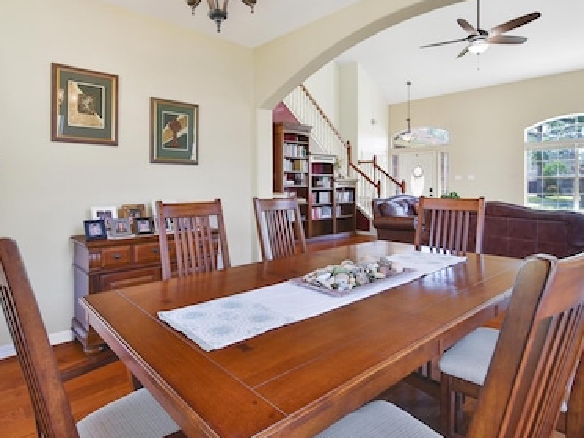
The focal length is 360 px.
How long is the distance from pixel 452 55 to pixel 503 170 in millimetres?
2917

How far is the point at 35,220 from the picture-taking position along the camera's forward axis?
97.9 inches

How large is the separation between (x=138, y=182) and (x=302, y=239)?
161 centimetres

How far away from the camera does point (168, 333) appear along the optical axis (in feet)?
3.49

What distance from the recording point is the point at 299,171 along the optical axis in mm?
6532

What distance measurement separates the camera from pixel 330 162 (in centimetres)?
722

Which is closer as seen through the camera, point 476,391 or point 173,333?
point 173,333

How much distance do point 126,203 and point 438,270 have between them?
2.41 metres

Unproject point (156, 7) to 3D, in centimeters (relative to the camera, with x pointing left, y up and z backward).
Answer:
(115, 178, -275)

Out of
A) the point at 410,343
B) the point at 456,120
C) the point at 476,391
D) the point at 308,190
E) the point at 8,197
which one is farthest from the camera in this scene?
the point at 456,120

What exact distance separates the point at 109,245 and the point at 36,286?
621mm

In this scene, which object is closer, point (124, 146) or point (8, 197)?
point (8, 197)

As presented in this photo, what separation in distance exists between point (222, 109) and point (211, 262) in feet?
6.84

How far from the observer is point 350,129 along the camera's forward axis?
8.15 metres

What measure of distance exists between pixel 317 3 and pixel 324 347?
2.78 metres

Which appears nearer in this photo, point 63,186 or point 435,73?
point 63,186

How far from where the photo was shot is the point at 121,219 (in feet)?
9.09

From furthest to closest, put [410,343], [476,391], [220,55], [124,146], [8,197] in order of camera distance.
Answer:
[220,55]
[124,146]
[8,197]
[476,391]
[410,343]

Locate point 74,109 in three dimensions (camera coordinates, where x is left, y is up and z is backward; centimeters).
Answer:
(168, 85, -256)

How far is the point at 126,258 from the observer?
8.45ft

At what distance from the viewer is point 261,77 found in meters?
3.63

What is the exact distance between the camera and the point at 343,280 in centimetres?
145

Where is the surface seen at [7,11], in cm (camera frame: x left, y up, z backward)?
(199, 145, -222)
